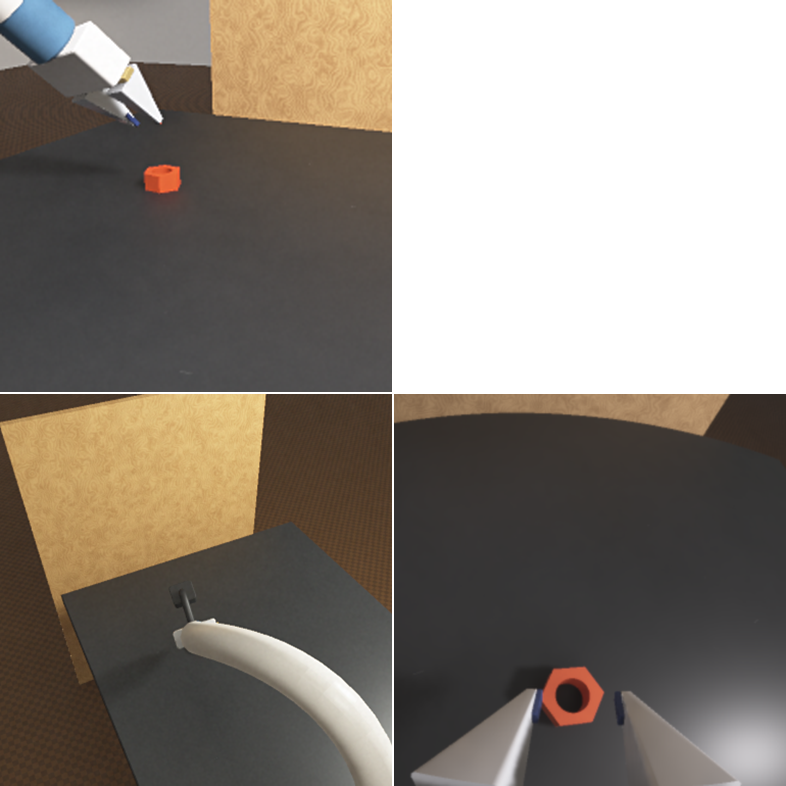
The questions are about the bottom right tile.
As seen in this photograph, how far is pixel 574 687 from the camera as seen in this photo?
0.611 ft

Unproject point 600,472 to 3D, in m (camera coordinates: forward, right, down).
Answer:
(0.285, 0.011, -0.113)

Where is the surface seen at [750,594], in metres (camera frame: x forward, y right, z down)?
(0.267, 0.152, 0.002)

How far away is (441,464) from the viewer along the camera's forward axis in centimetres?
24.3

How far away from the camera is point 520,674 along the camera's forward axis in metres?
0.18

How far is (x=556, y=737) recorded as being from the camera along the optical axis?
16.9cm

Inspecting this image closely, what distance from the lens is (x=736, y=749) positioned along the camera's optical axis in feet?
0.64

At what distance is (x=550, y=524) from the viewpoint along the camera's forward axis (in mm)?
240

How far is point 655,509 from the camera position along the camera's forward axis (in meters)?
0.28

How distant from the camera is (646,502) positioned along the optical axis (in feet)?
0.92

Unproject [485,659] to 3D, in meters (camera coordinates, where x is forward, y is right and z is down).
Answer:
(0.179, -0.064, 0.042)

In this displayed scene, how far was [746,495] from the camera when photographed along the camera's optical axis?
1.141 feet

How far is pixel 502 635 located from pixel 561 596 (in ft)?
0.16
